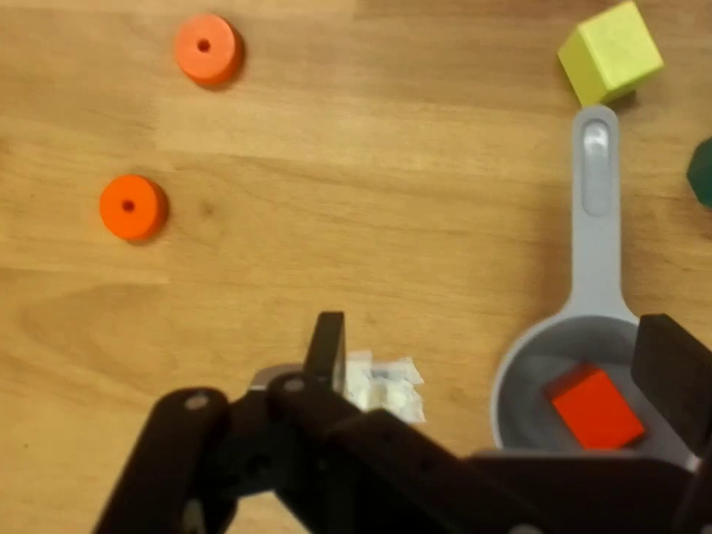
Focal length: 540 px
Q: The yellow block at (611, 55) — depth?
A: 9.7 inches.
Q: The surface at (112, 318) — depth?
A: 12.9 inches.
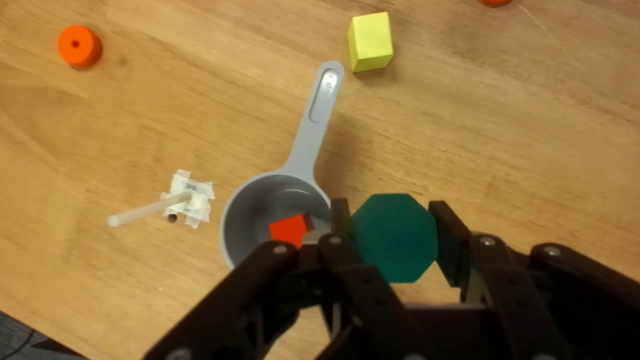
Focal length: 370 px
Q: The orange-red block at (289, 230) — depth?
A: 10.9 inches.
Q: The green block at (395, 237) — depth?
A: 6.0 inches.
